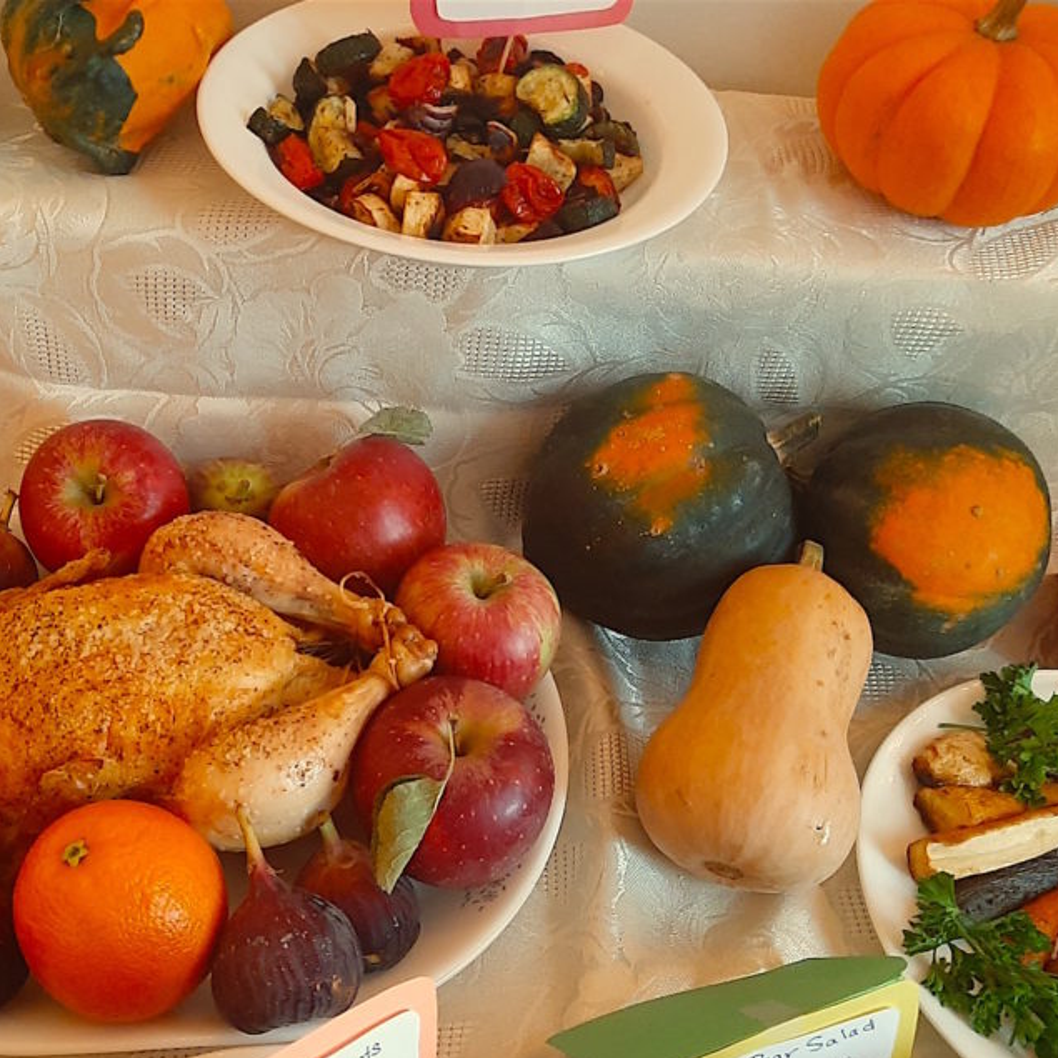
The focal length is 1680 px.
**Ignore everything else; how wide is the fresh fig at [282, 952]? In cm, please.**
4.8 cm

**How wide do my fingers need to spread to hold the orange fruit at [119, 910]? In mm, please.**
74 mm

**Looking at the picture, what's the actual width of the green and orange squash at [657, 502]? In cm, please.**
10.9 cm

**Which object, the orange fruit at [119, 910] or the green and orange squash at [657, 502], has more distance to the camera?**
The green and orange squash

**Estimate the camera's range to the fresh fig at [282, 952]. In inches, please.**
21.8 in

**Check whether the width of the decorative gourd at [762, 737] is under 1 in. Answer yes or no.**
No

